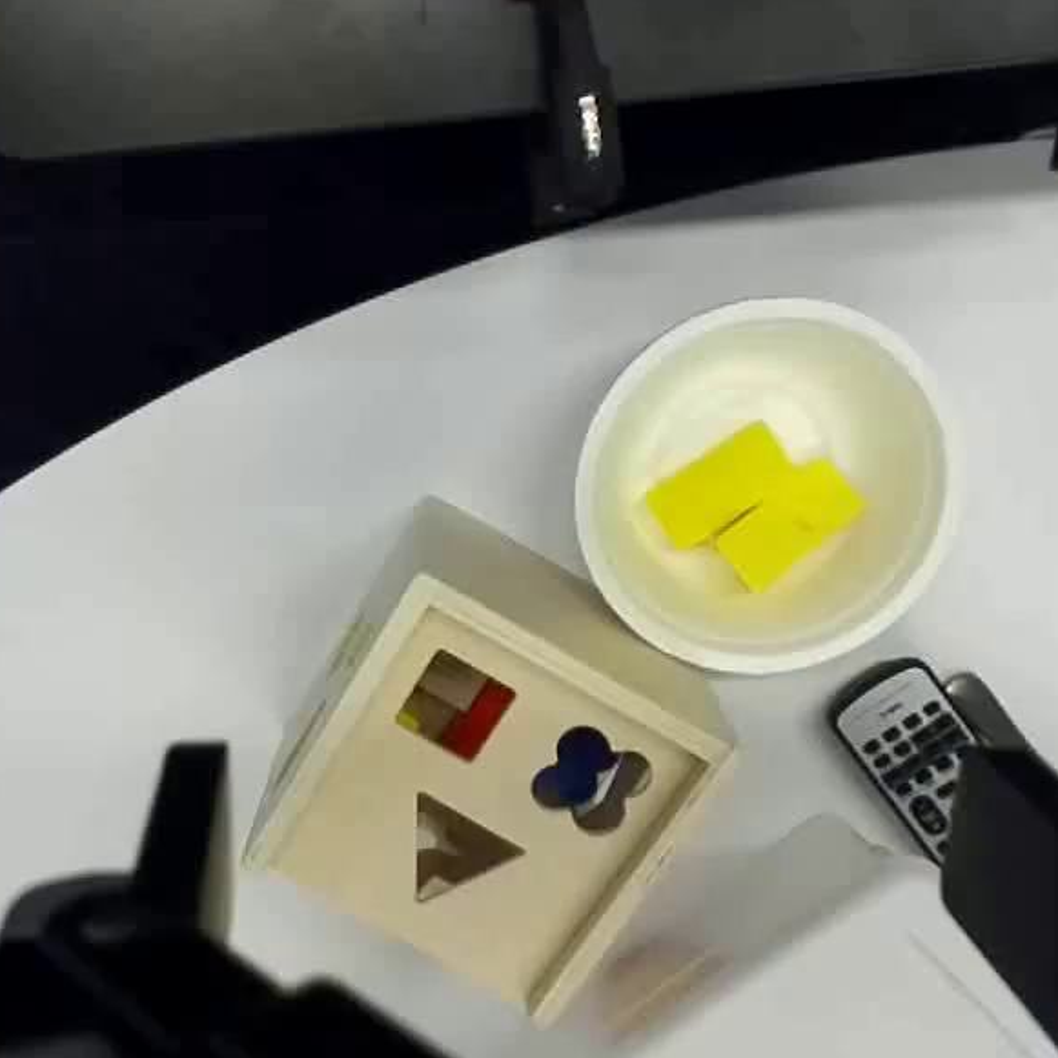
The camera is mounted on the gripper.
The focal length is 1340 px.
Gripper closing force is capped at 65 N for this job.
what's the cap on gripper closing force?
65 N
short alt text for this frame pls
Shape-sorter box beside a bowl on a table
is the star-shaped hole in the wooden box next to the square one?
No star hole, it's a clover shape
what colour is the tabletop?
White
Across, is the white bowl at pixel 889,583 bigger than 7 centimetres? Return a boolean.
true
